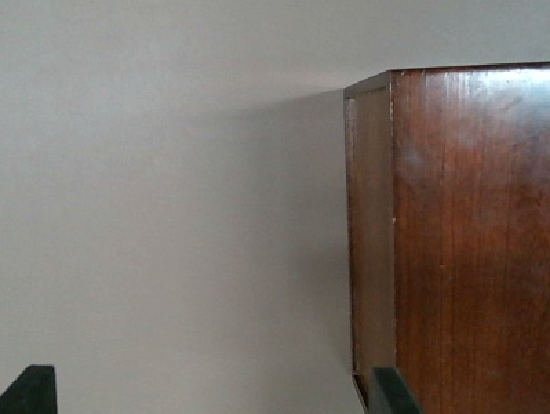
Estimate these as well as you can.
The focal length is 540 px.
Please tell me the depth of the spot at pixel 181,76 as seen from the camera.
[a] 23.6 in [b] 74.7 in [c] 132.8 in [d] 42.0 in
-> [a]
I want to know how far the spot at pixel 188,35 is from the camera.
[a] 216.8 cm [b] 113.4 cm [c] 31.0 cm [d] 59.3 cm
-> [d]
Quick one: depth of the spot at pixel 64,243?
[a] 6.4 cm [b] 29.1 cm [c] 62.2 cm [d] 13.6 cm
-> [c]
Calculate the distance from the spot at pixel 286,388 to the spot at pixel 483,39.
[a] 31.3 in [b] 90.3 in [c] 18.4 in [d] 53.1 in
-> [c]
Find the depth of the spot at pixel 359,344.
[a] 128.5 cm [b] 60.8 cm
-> [b]
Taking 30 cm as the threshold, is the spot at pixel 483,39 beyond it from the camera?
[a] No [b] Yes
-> [b]
